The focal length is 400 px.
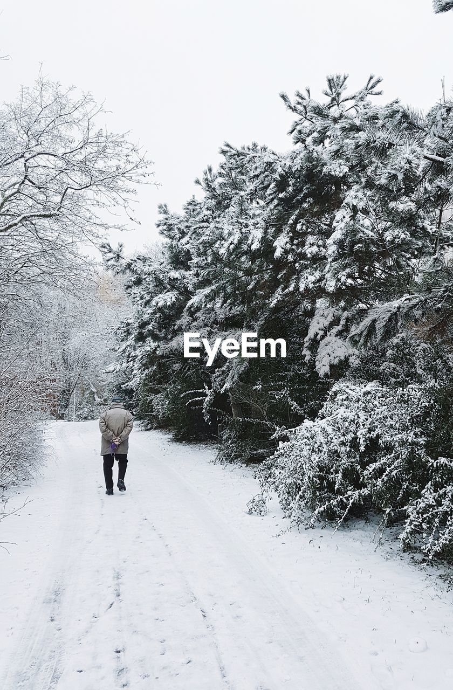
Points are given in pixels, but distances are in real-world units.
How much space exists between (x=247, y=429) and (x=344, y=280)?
5.63 m

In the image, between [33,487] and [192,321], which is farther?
[192,321]

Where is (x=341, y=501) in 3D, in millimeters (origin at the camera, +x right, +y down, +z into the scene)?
(1598, 2175, 5613)

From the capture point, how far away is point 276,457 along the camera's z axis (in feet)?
23.5

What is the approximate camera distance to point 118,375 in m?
26.4

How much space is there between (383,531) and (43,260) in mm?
7075

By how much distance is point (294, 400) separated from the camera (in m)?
9.28

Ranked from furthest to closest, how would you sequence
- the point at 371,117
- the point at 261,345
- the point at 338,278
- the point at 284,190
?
the point at 261,345 > the point at 284,190 > the point at 338,278 > the point at 371,117

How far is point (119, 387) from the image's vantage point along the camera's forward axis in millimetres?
26391

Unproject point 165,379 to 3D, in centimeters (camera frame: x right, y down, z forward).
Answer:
(-233, 132, 1553)

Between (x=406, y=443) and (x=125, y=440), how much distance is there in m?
5.37

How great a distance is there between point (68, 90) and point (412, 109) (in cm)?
621

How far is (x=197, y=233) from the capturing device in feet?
42.2

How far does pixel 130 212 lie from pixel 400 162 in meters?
5.09

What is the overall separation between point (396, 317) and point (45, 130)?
6632 mm

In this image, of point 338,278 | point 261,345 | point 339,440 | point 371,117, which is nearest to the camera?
point 371,117

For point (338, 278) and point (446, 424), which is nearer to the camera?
point (446, 424)

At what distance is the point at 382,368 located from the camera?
264 inches

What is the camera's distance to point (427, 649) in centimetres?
310

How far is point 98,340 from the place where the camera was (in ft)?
104

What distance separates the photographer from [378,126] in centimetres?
371

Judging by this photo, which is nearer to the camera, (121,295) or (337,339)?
(337,339)

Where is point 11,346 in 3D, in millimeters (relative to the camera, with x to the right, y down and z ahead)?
(-4341, 27, 8148)
